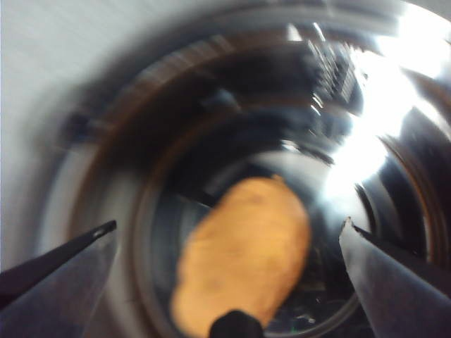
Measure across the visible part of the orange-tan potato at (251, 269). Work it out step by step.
Real span ≈ 5.7 cm
Edges: (194, 229), (288, 294)
Apparent span = √((288 - 194)² + (294 - 229)²) = 114 px
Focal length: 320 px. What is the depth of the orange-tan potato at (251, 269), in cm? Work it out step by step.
Depth = focal length · real span / apparent span = 320 · 5.7 / 114 = 16.0 cm
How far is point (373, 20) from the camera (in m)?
0.143
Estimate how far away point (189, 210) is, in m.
0.230
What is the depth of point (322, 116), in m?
0.203
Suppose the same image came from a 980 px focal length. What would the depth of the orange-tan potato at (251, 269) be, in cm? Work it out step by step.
Depth = focal length · real span / apparent span = 980 · 5.7 / 114 = 49.0 cm
